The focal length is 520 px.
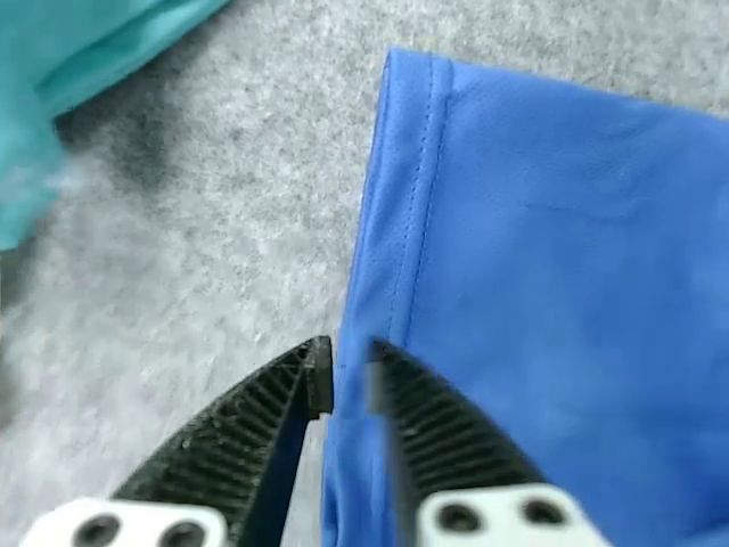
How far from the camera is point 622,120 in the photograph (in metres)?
0.151

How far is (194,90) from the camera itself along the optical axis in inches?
6.16

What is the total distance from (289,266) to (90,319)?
2.54 inches

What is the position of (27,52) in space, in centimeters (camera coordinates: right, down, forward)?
(-7.7, -5.1, 12.4)

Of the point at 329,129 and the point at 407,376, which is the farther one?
the point at 329,129

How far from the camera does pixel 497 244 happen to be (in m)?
0.152

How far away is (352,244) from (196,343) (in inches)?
2.31

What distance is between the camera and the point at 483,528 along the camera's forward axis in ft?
0.233

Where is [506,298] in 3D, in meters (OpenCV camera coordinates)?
(0.046, 0.009, 0.153)

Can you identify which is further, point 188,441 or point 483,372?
point 483,372

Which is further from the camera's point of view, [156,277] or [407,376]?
[156,277]

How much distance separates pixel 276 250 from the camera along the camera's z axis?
16.2 cm

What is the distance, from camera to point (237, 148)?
0.159m

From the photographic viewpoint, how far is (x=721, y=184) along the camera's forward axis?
15.3cm

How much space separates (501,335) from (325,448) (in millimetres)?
64

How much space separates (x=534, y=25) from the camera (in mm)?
158

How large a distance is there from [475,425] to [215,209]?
0.338 ft

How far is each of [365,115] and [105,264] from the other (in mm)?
92

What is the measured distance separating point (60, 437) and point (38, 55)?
0.376 feet

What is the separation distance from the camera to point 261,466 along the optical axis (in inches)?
3.41

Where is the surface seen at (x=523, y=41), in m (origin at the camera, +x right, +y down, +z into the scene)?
(0.052, -0.068, 0.158)
